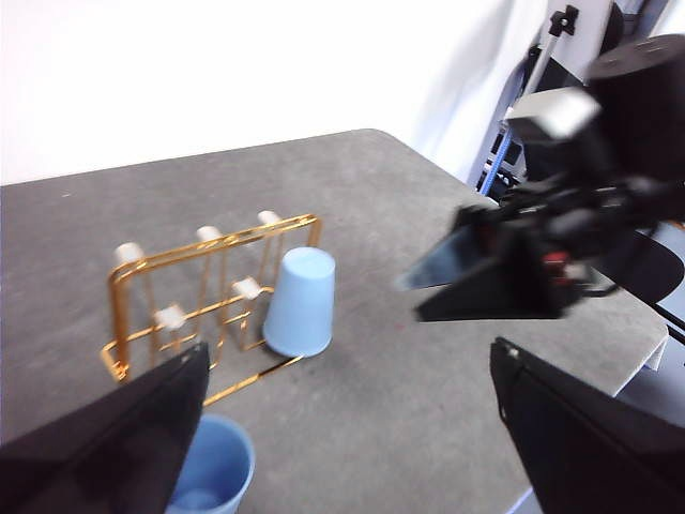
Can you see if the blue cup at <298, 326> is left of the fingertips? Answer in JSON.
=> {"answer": true}
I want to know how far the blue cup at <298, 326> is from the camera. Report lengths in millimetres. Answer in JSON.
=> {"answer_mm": 552}
